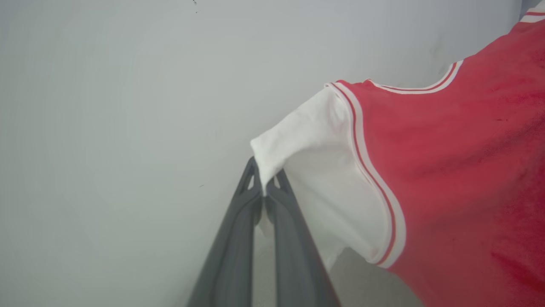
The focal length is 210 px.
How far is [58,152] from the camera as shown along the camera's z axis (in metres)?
0.300

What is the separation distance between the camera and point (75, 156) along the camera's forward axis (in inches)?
12.20

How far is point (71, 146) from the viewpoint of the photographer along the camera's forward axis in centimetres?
30.6

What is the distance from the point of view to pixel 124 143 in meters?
0.332

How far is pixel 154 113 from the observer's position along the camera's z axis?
339 mm

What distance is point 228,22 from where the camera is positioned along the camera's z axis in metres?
0.336

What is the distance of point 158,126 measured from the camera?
0.347 m

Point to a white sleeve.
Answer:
(298,136)

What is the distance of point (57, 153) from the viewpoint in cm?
30.0
